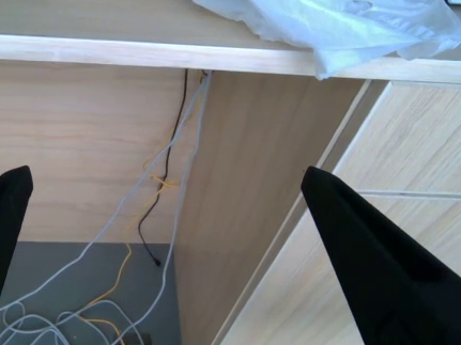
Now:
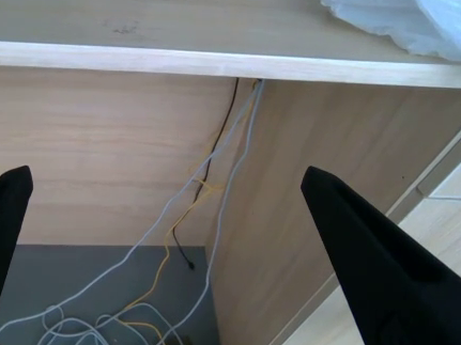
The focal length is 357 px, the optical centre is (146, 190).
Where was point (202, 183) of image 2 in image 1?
[159, 179]
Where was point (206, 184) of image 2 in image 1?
[164, 180]
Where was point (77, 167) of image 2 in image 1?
[35, 162]
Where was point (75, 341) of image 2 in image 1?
[34, 337]
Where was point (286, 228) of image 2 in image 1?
[225, 224]
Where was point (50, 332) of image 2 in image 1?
[10, 329]
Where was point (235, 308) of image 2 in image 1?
[191, 305]
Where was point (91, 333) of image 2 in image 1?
[51, 330]
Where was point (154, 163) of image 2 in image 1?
[112, 159]
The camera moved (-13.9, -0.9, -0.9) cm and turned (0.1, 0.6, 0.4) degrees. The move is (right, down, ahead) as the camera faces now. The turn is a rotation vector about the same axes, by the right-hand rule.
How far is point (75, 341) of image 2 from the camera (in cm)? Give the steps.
Same point in image 1: (34, 337)
Lens distortion: small
Corrected for the turn = (34, 337) rotated by (-0.1, -0.6, -0.4) degrees = (31, 339)
Disparity in x = 31 - 75 = -44 px
Pixels from centre = 31 - 146 = -115 px
Depth = (focal length * move right - pixels from centre * move ahead) / disparity = (357 * (-13.9) - (-115) * (-0.9)) / (-44) = (-4962.3 - 103.5) / (-44) = -5065.8 / (-44) = 115.1 cm
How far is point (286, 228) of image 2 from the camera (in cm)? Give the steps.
Same point in image 1: (225, 224)
Lens distortion: small
Corrected for the turn = (225, 224) rotated by (-0.1, -0.6, -0.4) degrees = (221, 224)
Disparity in x = 221 - 286 = -65 px
Pixels from centre = 221 - 146 = 75 px
Depth = (focal length * move right - pixels from centre * move ahead) / disparity = (357 * (-13.9) - 75 * (-0.9)) / (-65) = (-4962.3 - (-67.5)) / (-65) = -4894.8 / (-65) = 75.3 cm
